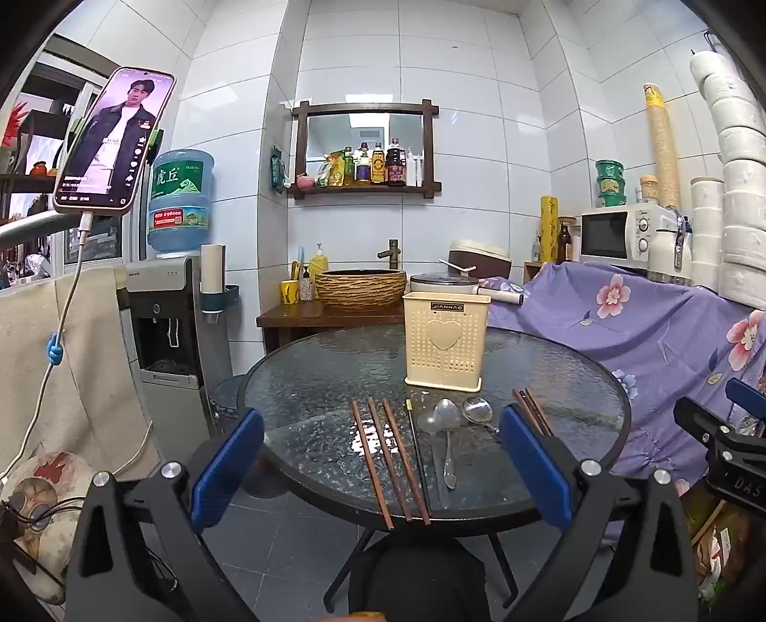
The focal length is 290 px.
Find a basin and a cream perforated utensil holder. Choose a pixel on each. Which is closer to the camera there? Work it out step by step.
Basin: pixel (359, 287), depth ~ 108.9 cm
Cream perforated utensil holder: pixel (446, 338), depth ~ 47.5 cm
Depths: 47.5 < 108.9
Closer: cream perforated utensil holder
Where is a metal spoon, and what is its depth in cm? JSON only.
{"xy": [445, 436], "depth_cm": 36.2}
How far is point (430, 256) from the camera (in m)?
1.504
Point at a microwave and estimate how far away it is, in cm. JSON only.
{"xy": [623, 235], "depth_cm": 81.1}
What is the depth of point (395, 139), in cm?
128.0
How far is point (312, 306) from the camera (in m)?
1.259
